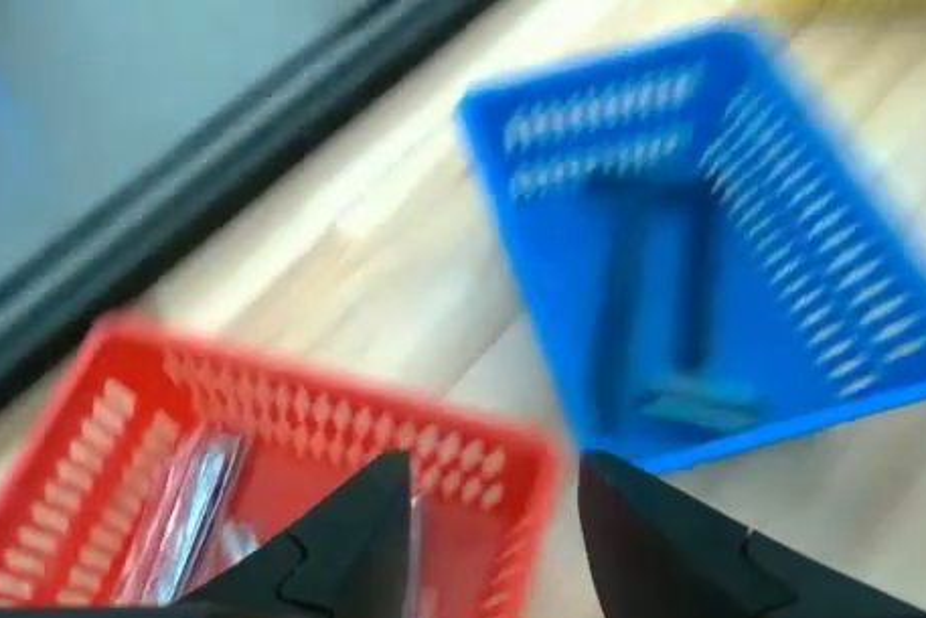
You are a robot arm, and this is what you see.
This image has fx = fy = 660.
**Question:** For my lab report, what is the width of the blue basket? Measure in cm. Return JSON.
**Answer:** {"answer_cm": 11.3}

**Question:** Give me the depth of the blue basket. Measure in cm. Return JSON.
**Answer:** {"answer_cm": 21.9}

